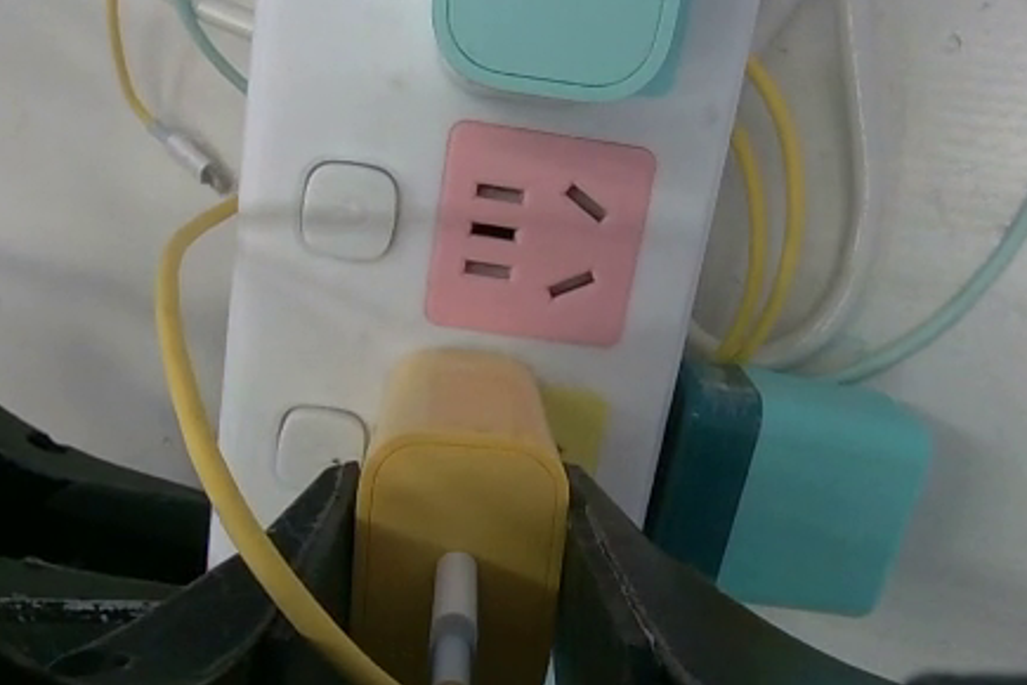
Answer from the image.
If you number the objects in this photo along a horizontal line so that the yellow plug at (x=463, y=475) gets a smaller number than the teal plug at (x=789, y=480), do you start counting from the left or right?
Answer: left
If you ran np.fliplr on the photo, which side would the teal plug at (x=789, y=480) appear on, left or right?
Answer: left
